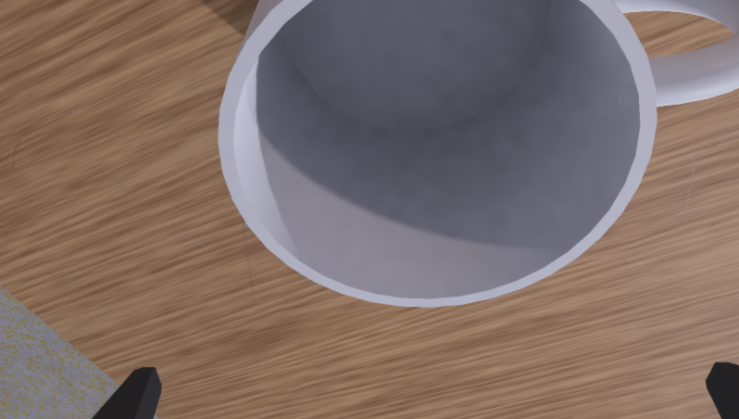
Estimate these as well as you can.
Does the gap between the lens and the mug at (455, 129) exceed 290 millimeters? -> no
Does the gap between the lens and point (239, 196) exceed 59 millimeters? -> yes
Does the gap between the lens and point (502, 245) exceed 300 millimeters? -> no
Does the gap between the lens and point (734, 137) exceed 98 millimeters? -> yes
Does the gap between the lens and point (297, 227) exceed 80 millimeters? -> yes
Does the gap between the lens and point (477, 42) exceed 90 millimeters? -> yes
